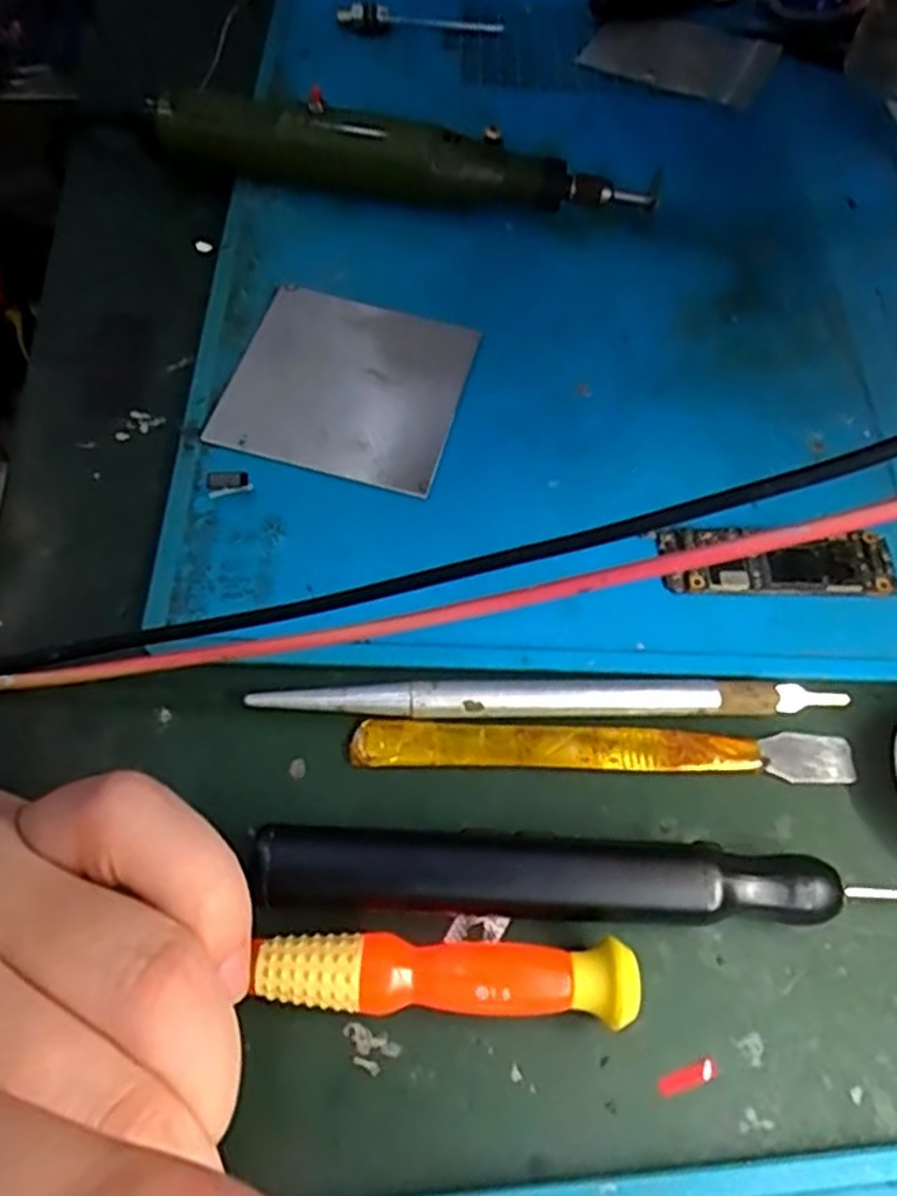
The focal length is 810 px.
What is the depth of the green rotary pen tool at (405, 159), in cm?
27.1
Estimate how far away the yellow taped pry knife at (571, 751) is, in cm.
19.5
